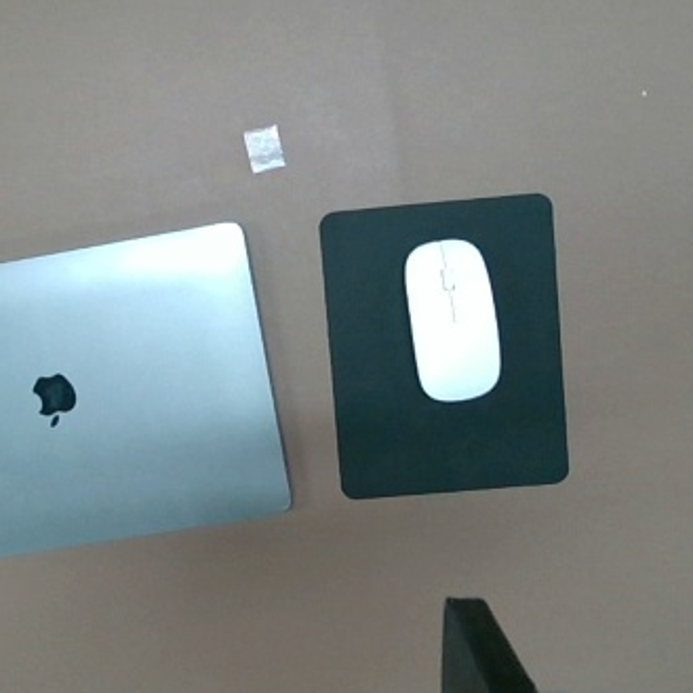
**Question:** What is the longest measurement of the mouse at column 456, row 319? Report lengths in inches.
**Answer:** End to end, the mouse at column 456, row 319 spans about 4.5 inches.

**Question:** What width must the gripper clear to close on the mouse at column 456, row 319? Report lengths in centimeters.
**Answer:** Measured across, the mouse at column 456, row 319 comes to 5.9 centimeters.

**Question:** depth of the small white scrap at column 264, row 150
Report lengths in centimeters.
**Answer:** From the lens, the small white scrap at column 264, row 150 is about 57.6 centimeters away.

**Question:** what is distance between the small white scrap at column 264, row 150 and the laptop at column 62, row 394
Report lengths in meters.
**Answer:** A string stretched from the small white scrap at column 264, row 150 to the laptop at column 62, row 394 would measure 0.226 meters.

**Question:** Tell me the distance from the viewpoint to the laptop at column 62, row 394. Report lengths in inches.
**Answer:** The camera is separated from the laptop at column 62, row 394 by 23.0 inches.

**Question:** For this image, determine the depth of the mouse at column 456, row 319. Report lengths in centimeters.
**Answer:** The mouse at column 456, row 319 has a depth from the camera of 57.7 centimeters.

